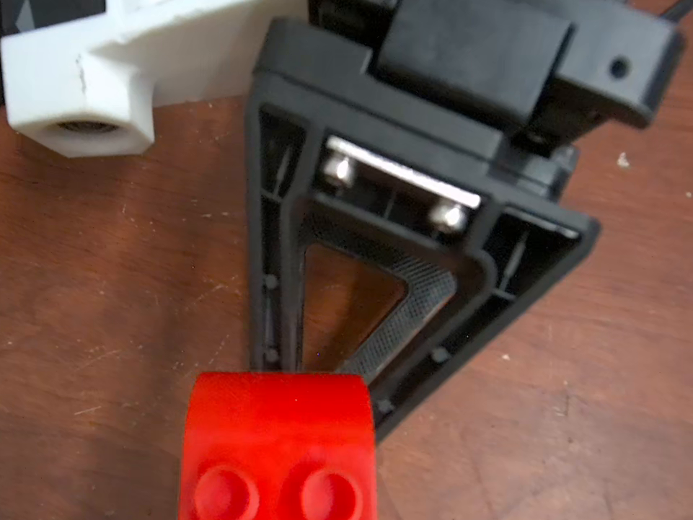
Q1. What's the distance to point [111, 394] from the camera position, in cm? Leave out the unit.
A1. 17.4

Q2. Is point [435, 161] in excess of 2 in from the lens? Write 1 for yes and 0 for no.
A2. 1

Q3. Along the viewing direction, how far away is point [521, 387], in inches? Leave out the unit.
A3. 7.3

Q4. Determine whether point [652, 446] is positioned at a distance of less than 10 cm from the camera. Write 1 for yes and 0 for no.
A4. 0

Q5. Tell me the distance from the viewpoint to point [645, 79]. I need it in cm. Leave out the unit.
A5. 9.9

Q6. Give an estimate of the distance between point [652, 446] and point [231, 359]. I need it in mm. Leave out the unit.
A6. 154

